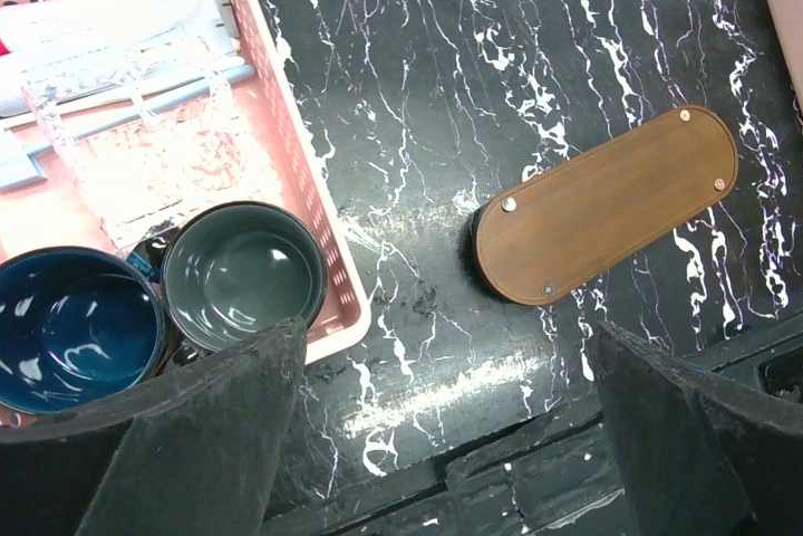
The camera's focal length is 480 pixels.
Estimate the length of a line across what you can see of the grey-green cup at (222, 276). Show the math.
Actual size ≈ 8.8 cm
Edges: (162, 293), (320, 250)
Apparent size = √((320 - 162)² + (293 - 250)²) = 164 px
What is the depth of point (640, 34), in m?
0.498
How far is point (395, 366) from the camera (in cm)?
38.6
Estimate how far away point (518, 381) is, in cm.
41.7
